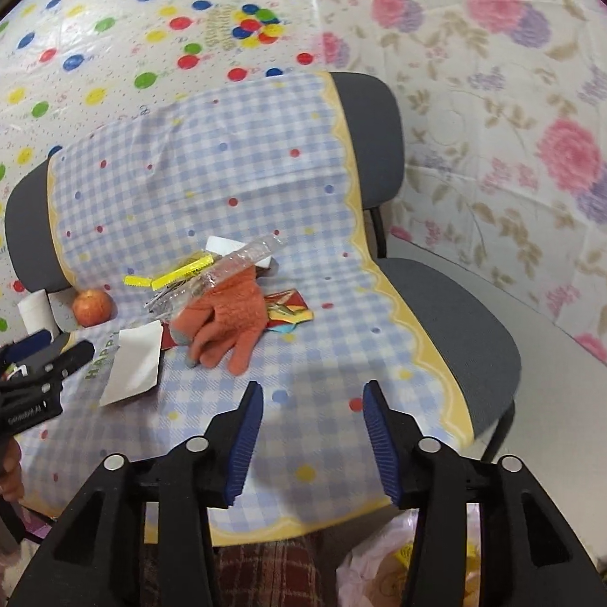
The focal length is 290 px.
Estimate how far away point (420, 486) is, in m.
0.06
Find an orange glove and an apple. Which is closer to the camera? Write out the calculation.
Orange glove: pixel (229, 317), depth ≈ 28.1 cm
Apple: pixel (91, 306), depth ≈ 40.9 cm
Comparison: 28.1 < 40.9
Answer: orange glove
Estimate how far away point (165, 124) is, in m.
0.35
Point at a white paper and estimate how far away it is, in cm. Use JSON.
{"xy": [138, 355], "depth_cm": 31.8}
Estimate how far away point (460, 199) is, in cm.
45.5
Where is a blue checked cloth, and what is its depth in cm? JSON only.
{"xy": [260, 144], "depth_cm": 39.7}
